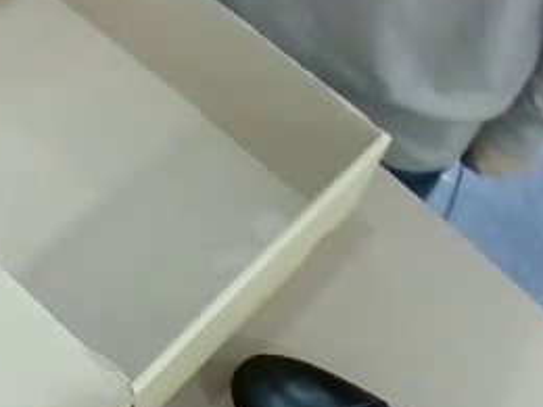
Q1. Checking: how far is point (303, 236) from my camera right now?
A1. 42.8 cm.

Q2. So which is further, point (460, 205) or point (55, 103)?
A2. Point (460, 205).

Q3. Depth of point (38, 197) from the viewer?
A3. 51.2 cm.

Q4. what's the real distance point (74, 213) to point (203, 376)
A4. 14.4 cm.

